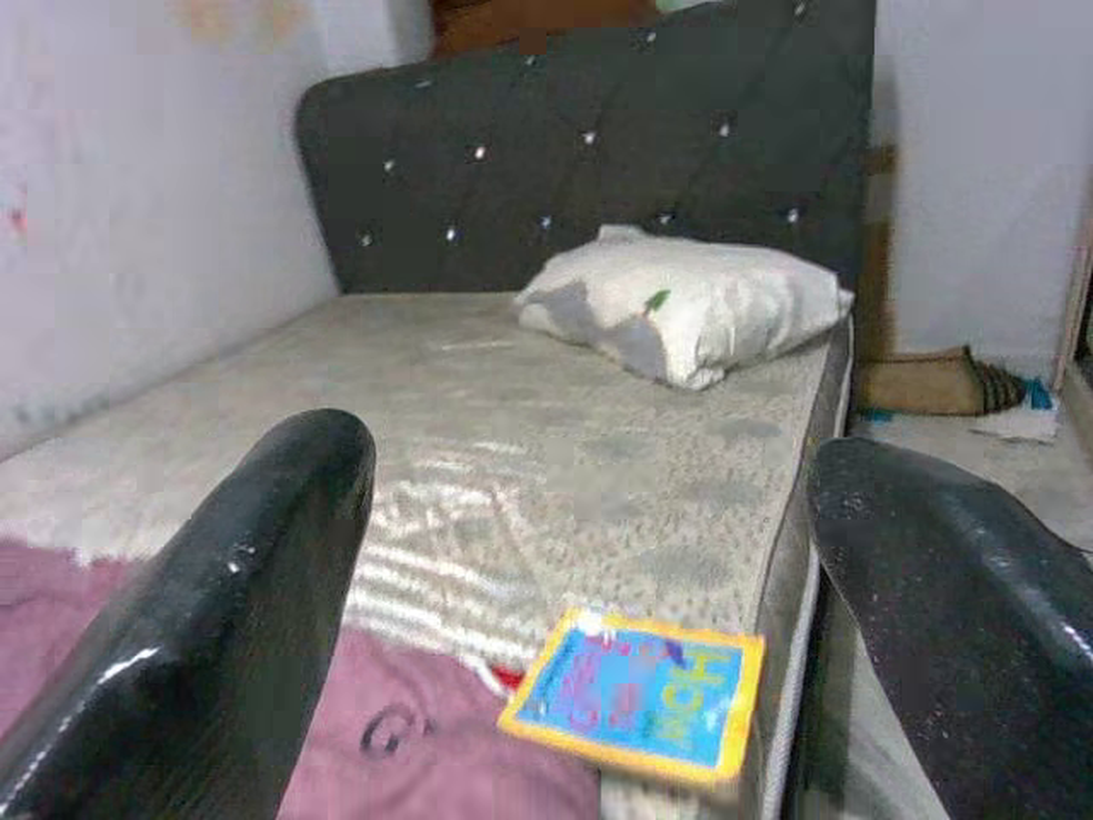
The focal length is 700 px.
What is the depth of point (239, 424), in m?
1.21
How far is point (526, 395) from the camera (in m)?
1.16
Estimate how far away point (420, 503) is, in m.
0.89
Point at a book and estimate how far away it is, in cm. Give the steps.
Location: (654, 691)
Opposite edges: (533, 661), (751, 720)
Size in pixels = √((751 - 533)² + (720 - 661)²) = 226 px
Actual size ≈ 18.2 cm
Depth = focal length × actual size / size in pixels = 700 × 18.2 / 226 = 56.4 cm
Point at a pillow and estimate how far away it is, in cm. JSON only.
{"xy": [690, 308], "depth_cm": 110.3}
